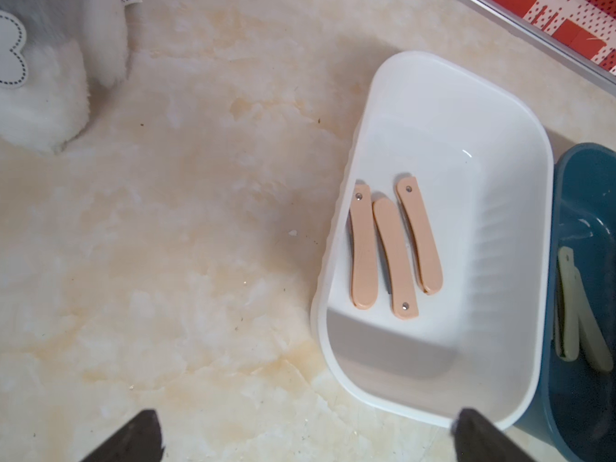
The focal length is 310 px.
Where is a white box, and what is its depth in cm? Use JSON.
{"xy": [455, 123], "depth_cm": 28.3}
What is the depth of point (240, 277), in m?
0.24
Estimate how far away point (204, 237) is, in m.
0.24
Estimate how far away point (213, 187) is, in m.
0.25
